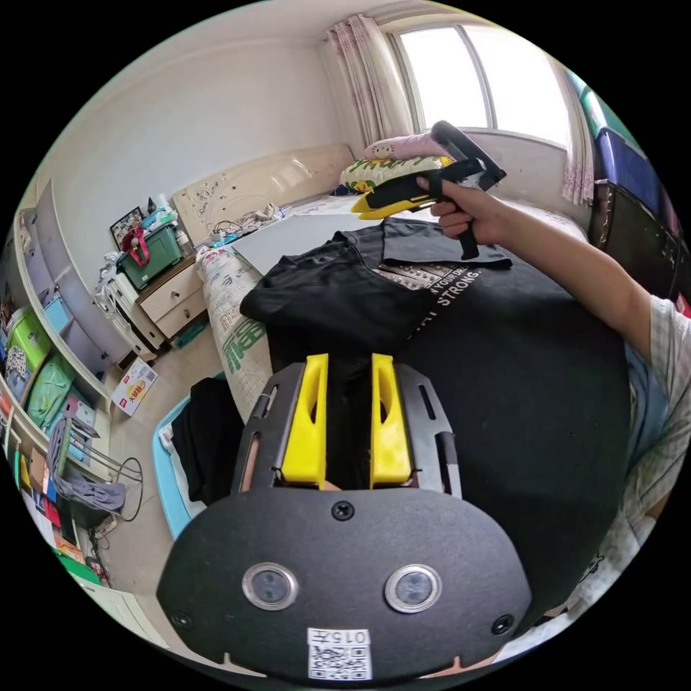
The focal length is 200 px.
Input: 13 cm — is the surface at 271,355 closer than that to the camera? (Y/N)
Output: N
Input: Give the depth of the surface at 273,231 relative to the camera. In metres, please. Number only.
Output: 1.06
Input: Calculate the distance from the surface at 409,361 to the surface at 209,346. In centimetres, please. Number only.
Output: 171
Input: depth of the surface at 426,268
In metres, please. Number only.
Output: 0.36
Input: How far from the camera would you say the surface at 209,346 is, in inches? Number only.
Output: 56
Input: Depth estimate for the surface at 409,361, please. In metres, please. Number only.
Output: 0.23
